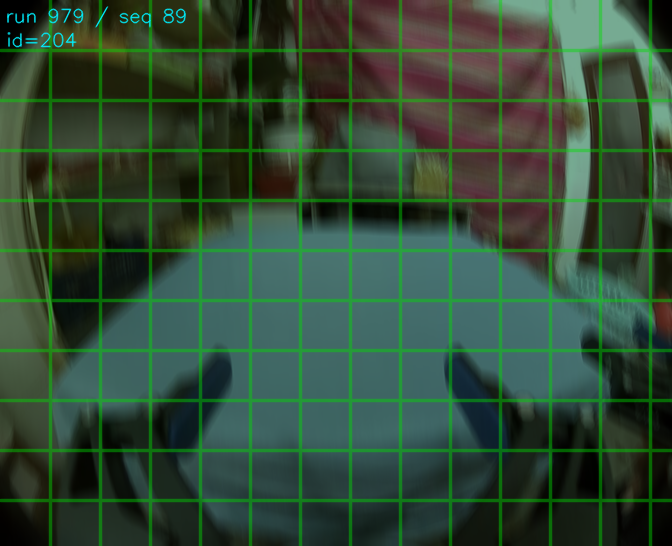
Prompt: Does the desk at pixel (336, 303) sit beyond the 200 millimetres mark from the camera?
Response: yes

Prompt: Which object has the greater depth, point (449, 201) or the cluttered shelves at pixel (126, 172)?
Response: point (449, 201)

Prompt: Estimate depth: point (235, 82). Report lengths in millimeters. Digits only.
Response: 1087

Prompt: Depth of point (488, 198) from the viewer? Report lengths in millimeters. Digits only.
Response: 1380

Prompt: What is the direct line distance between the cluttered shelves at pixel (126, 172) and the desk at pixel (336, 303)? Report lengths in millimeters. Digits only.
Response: 610

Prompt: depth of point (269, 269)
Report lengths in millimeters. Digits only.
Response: 425

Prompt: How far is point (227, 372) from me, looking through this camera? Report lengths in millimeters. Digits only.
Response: 99

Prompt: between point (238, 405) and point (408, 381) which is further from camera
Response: point (408, 381)

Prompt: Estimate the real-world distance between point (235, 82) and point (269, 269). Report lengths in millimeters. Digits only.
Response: 1359

